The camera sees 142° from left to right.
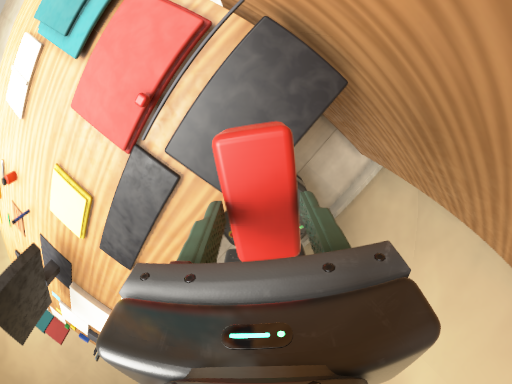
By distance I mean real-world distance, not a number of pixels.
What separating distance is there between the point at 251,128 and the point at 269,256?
0.111 metres

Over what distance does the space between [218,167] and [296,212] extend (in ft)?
0.233

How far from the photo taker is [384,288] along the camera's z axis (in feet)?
0.168

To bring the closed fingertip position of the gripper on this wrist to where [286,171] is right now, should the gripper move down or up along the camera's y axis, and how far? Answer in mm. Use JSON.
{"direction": "up", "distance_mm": 27}

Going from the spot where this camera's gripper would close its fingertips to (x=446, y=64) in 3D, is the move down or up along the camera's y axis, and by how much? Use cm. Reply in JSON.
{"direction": "up", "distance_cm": 16.3}

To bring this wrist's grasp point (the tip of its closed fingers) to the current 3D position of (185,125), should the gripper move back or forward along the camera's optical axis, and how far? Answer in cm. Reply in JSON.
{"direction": "forward", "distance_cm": 22.5}

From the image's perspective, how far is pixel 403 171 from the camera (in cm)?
68.7

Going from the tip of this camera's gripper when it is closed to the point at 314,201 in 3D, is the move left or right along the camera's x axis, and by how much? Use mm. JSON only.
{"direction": "right", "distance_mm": 36}

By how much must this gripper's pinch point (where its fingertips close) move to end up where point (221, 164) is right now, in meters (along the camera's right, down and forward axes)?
(-0.030, -0.032, -0.016)

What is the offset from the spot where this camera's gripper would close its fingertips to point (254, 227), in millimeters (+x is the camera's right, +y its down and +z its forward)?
(-6, 17, 5)

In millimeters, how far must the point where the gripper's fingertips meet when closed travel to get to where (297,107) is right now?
284

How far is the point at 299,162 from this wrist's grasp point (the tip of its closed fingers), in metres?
1.148

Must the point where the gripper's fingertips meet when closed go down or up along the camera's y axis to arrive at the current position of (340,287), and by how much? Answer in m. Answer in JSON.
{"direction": "down", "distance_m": 0.018}

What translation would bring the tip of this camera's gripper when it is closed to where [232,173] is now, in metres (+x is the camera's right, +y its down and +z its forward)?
(-0.022, -0.026, -0.014)

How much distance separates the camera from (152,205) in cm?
53.6

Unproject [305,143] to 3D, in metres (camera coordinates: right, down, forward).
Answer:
(0.302, -0.296, 1.213)

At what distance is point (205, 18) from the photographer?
344 millimetres

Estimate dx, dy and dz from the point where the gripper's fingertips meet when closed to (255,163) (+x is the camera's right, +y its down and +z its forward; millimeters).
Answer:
(-5, -32, -17)

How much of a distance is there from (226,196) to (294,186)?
0.053m

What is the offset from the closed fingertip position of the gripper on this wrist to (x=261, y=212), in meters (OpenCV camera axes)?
(0.000, 0.004, -0.001)
